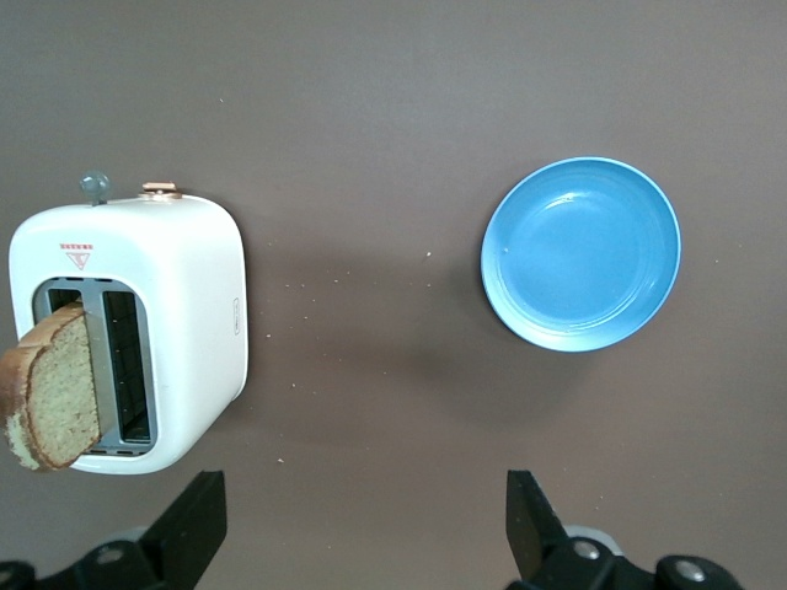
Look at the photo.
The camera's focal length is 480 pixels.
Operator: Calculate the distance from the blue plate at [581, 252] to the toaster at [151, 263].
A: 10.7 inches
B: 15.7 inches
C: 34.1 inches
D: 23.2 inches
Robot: B
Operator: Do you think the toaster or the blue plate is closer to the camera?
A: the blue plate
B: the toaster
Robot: B
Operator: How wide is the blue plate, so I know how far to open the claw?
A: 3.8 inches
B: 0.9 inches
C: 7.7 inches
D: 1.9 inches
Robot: C
